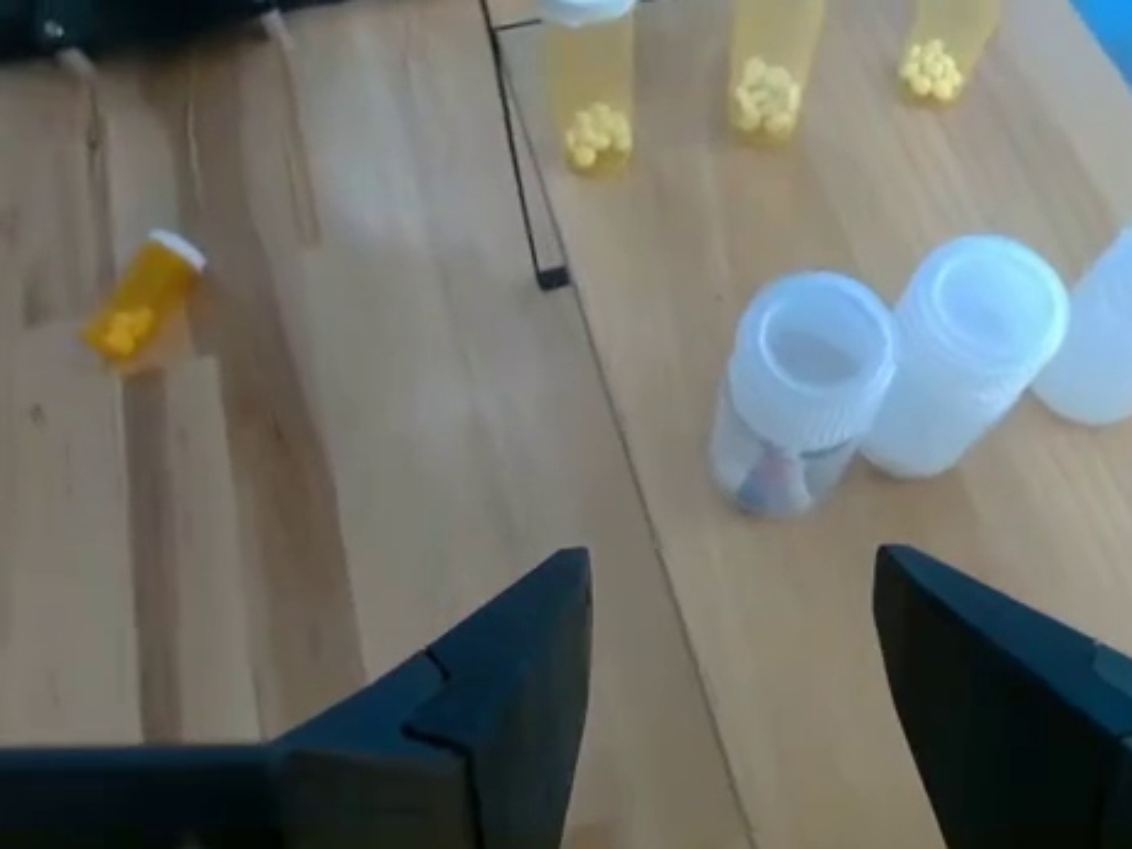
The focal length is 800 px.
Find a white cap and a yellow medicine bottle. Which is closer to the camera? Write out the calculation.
White cap: at (810, 370), depth ≈ 15.1 cm
Yellow medicine bottle: at (586, 107), depth ≈ 22.6 cm
Comparison: 15.1 < 22.6
Answer: white cap
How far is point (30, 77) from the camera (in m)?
0.438
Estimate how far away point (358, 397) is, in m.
0.372
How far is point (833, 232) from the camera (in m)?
0.237
